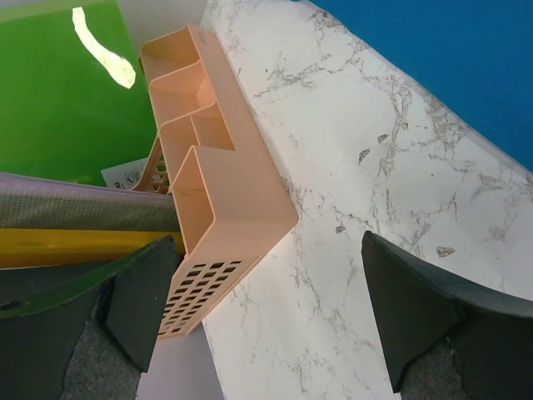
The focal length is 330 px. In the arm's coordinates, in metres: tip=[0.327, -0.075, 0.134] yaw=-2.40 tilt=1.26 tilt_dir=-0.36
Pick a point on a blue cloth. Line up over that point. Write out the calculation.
Blue cloth: pixel (467, 50)
Where the gripper would land: (413, 242)
Gap right in the picture ≈ 0.047 m
Gap up in the picture ≈ 0.112 m
Picture right, in the arm's axes = (cos(yaw), sin(yaw)) = (cos(-2.40), sin(-2.40)) = (-0.737, -0.675)
Picture up, in the arm's axes = (-sin(yaw), cos(yaw)) = (0.675, -0.737)
Move = gap right · picture right + gap up · picture up = 0.047 · (-0.737, -0.675) + 0.112 · (0.675, -0.737) = (0.041, -0.114) m
New position = tip + move = (0.327, -0.075) + (0.041, -0.114) = (0.368, -0.189) m
Distance to move = √(0.041² + (-0.114)²) = 0.121 m
Already lined up (within 0.02 m)? 0.121 ≥ 0.02, so no
